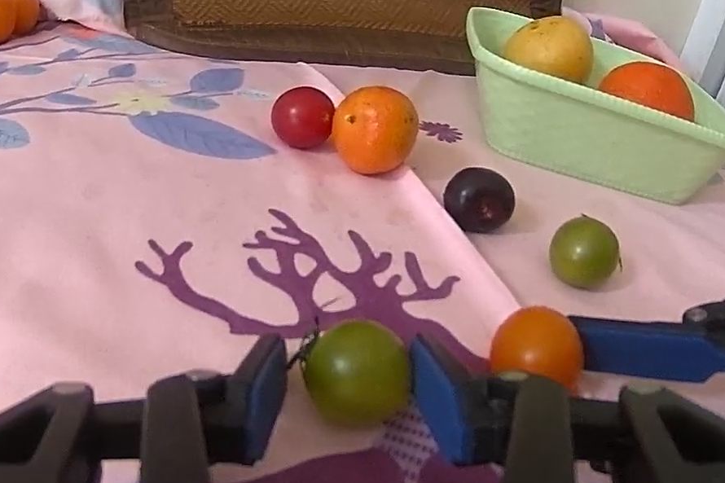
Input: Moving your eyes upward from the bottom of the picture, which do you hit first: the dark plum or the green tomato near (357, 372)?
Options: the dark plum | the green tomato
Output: the green tomato
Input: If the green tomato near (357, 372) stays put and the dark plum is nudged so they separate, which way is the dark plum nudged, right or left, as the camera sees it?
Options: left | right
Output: right
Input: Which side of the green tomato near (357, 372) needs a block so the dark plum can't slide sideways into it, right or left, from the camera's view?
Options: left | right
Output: right
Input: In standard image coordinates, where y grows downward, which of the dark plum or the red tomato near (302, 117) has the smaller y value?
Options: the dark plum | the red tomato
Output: the red tomato
